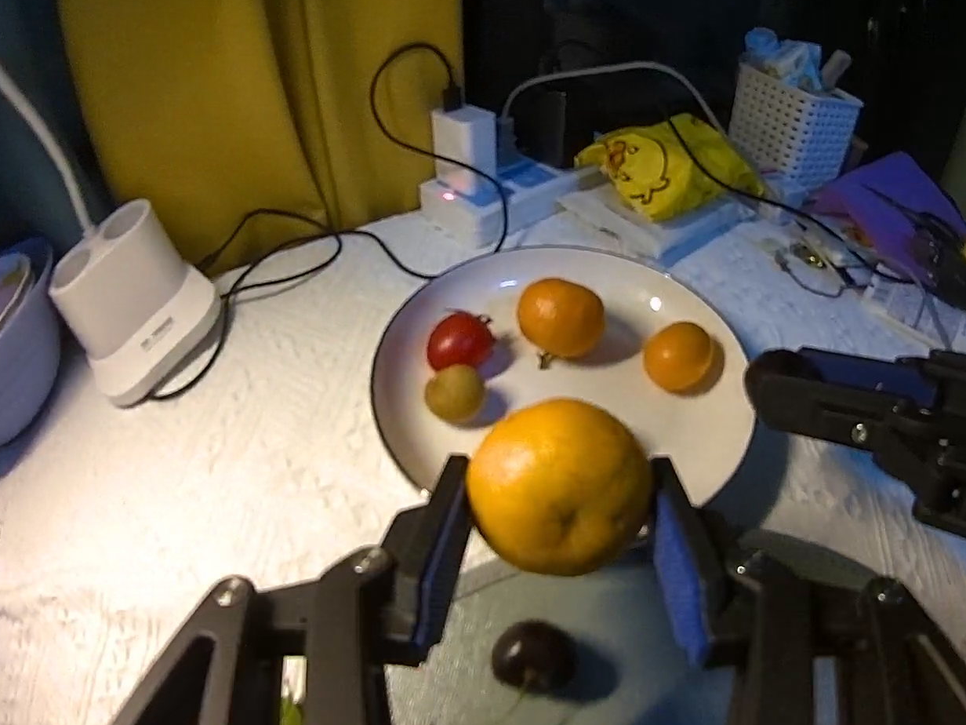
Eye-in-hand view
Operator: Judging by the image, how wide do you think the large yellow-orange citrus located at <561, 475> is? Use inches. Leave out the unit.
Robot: 1.6
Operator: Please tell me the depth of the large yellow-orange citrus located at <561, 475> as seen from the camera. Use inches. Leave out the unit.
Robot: 3.7
